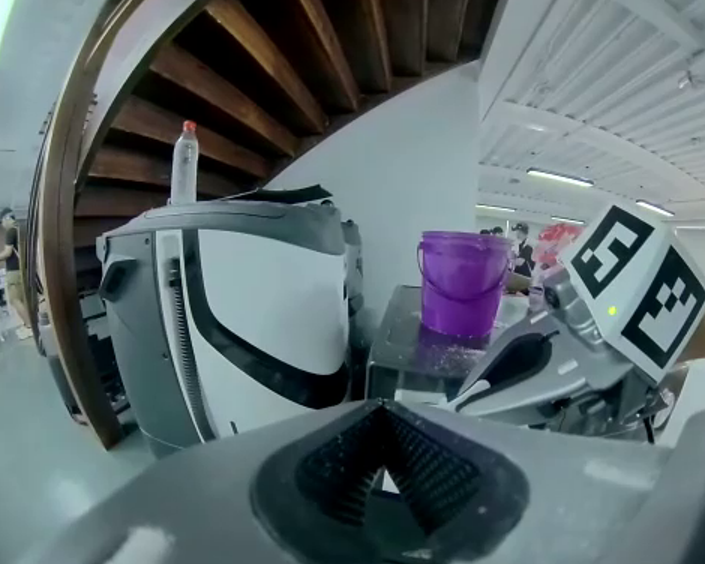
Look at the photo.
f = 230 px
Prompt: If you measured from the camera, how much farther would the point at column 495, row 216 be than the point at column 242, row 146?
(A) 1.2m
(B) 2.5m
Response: (B)

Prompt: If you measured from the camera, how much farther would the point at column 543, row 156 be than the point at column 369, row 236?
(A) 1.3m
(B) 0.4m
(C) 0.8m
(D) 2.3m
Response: (C)

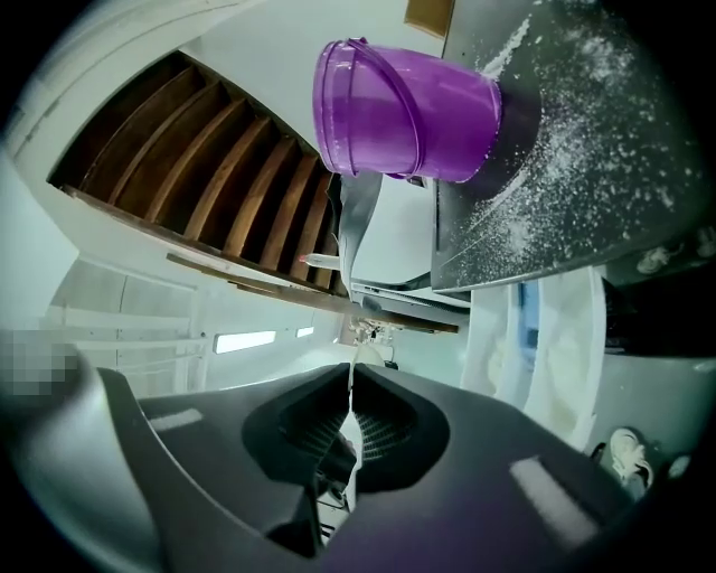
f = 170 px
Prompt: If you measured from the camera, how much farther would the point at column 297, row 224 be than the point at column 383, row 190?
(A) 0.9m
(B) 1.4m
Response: (A)

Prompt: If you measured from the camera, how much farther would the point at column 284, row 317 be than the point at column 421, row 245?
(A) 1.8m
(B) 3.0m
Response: (B)

